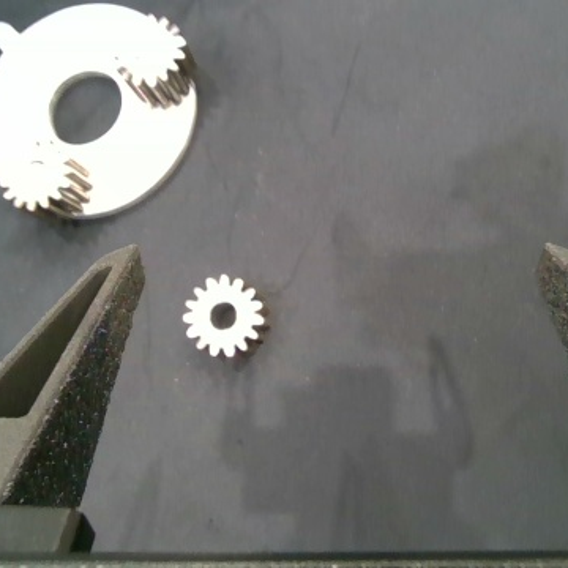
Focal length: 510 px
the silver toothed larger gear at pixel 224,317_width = 4.1cm
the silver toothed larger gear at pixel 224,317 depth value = 27.4cm
